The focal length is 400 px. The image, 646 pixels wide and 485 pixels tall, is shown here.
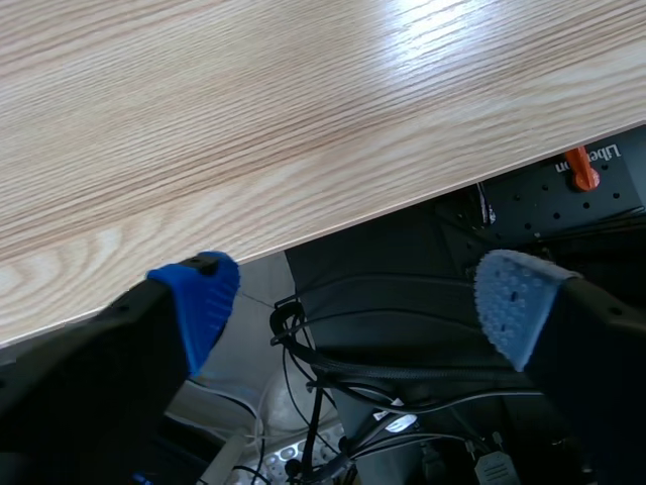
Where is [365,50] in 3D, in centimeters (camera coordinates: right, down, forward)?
(1.8, -9.2, 18.1)

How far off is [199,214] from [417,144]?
104 millimetres

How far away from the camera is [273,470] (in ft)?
2.713

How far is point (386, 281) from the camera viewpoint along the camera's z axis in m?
0.395

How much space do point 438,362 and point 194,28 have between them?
1.124 feet

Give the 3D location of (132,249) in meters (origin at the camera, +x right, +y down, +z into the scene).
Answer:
(-0.089, -0.001, 0.182)

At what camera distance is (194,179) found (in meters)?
0.182

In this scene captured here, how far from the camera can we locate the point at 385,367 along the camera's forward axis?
370 millimetres

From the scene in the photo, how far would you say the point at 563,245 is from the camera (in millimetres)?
378

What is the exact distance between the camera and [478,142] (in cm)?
17.6

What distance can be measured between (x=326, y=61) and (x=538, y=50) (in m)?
0.096

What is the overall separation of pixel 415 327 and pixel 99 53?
1.084 feet

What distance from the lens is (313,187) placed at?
0.588 feet

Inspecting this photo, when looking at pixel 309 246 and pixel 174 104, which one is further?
pixel 309 246

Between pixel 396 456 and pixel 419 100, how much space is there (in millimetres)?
344

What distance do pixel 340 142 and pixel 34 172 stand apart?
146 mm

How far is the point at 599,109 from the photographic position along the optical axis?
17.4 centimetres

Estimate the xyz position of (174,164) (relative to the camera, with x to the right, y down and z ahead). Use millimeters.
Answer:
(-70, -40, 183)

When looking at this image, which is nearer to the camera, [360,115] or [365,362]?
[360,115]

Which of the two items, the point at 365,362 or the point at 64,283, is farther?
the point at 365,362

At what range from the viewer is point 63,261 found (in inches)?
7.22
